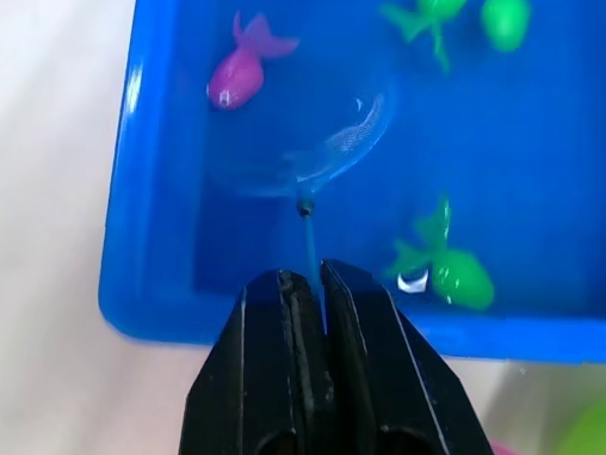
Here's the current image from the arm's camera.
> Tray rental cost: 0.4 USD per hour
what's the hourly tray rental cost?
0.4 USD
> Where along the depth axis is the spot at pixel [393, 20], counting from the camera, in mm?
191 mm.
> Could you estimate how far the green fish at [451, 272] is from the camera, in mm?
165 mm.
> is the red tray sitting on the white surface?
yes, but the tray is blue
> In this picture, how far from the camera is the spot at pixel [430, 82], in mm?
187 mm.
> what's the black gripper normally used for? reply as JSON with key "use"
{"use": "gripping and holding objects"}
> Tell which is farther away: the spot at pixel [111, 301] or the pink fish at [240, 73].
The pink fish at [240, 73].
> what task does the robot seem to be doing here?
scooping toy fish from a tray
